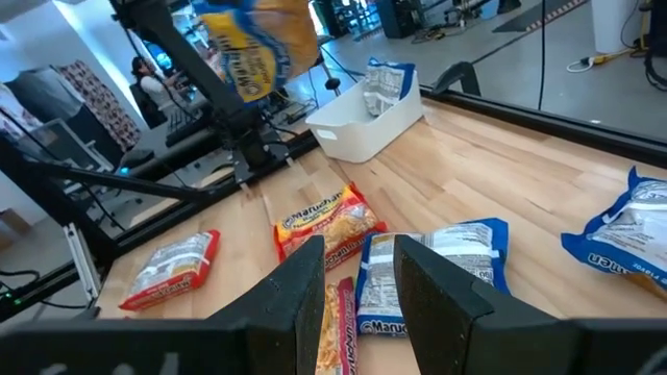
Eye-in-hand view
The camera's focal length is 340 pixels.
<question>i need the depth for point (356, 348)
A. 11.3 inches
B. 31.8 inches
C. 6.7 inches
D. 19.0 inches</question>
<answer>A</answer>
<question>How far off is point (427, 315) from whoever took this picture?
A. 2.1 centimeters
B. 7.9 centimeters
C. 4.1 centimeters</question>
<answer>B</answer>
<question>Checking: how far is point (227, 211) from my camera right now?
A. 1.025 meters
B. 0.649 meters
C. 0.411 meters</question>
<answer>B</answer>
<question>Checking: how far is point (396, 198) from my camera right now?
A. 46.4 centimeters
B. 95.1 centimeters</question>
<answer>A</answer>
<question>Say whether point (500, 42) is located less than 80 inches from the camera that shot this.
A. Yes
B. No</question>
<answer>B</answer>
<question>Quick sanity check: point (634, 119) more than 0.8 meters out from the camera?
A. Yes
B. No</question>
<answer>A</answer>
